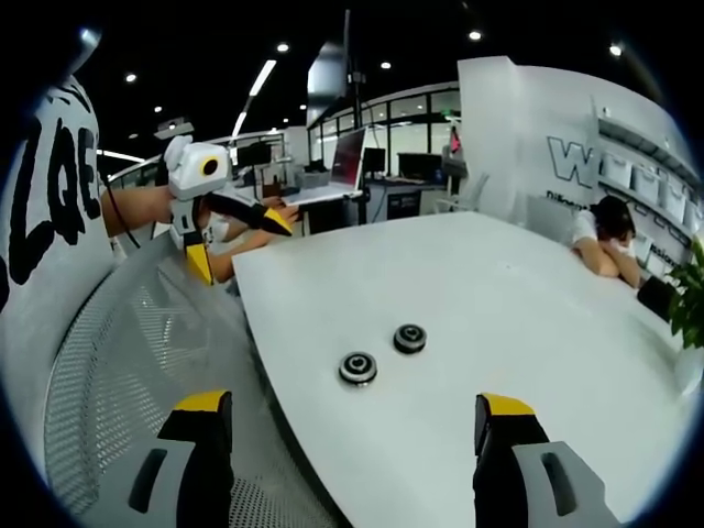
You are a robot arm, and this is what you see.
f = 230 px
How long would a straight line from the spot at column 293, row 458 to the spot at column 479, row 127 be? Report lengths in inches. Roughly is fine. 108 in
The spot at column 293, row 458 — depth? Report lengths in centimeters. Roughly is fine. 17 cm
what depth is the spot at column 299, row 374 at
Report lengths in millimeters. 257 mm
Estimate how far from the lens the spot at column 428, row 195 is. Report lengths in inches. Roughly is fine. 86 in
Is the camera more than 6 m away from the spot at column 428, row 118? no
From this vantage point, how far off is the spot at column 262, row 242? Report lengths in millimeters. 651 mm
